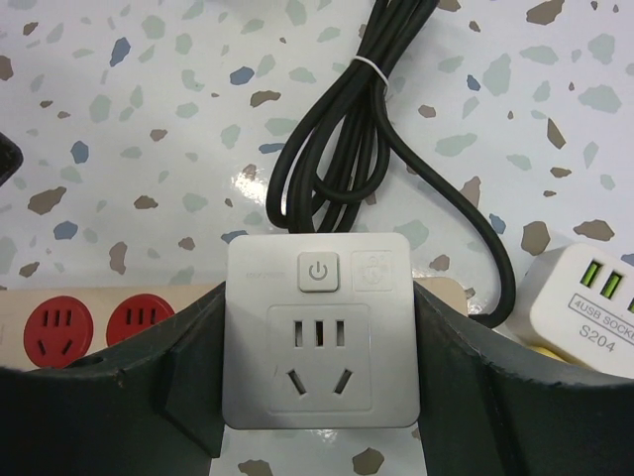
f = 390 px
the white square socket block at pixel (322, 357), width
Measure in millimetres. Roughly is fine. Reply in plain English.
I'd put it at 57 millimeters.

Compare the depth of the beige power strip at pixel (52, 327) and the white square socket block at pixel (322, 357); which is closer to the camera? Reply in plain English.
The white square socket block is closest.

